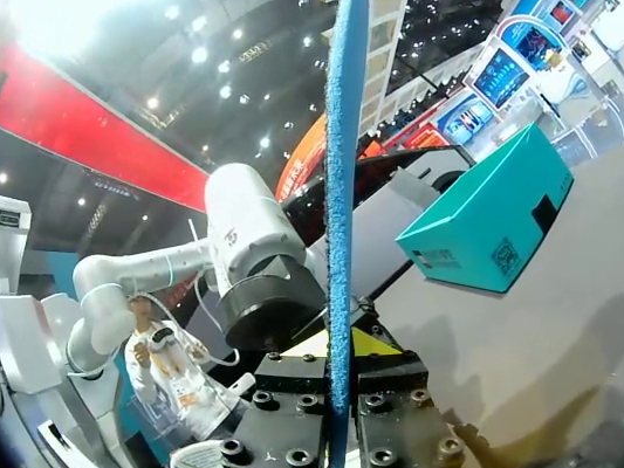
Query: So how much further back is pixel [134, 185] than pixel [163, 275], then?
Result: 427.7 centimetres.
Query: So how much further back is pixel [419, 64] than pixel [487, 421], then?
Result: 586.3 centimetres.
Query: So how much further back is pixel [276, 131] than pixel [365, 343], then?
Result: 644.9 centimetres.
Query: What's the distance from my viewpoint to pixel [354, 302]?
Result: 19.6 centimetres.
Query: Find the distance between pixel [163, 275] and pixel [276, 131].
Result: 673.3 centimetres.
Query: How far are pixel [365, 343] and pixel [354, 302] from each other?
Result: 10.4 centimetres.
